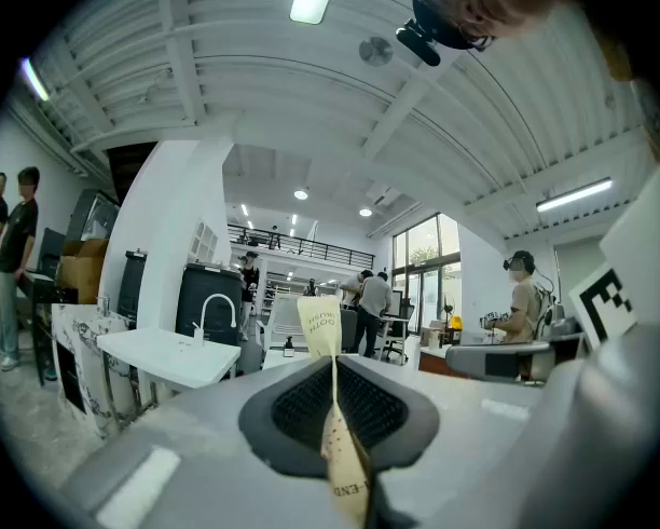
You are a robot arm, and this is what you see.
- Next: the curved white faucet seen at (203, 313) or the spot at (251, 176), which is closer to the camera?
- The curved white faucet seen at (203, 313) is nearer the lens.
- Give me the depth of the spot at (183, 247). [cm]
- About 99.1 cm.
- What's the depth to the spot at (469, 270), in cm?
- Its depth is about 331.9 cm.
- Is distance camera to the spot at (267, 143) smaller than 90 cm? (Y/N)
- N
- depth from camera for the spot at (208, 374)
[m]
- It's about 0.488 m away.
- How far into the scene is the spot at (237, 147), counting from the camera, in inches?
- The camera is 180.2 in from the spot at (237, 147).
